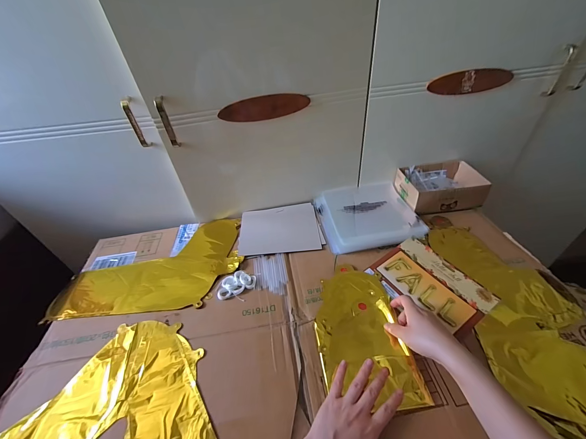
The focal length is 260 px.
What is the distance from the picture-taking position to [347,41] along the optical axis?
25.83 inches

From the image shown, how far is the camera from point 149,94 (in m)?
0.51

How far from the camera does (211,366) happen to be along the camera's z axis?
43.9 centimetres

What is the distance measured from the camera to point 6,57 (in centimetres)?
93.2

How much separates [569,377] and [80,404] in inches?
29.68

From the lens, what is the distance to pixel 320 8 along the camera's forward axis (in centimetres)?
62.4

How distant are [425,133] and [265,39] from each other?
51.4cm

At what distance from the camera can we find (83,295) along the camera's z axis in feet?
1.91

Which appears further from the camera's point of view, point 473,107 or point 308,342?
point 473,107

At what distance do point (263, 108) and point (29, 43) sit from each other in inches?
44.95

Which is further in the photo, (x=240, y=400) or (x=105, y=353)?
(x=105, y=353)

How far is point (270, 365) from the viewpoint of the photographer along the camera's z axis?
0.43 m

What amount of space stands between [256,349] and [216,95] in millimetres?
552

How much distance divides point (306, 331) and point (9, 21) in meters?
1.45

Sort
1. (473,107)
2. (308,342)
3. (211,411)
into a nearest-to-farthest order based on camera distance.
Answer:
1. (211,411)
2. (308,342)
3. (473,107)

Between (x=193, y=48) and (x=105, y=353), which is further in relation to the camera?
(x=193, y=48)

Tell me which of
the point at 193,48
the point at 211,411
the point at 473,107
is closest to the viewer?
the point at 211,411

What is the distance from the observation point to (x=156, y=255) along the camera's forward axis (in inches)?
25.09

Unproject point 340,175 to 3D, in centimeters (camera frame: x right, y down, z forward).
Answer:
(13.2, -12.2, 72.5)

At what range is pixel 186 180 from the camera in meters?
0.63

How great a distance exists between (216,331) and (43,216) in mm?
710

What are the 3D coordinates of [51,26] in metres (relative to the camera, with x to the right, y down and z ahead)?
(-0.995, -0.797, 1.074)

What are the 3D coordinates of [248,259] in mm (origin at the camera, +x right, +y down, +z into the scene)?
(-104, 94, 608)
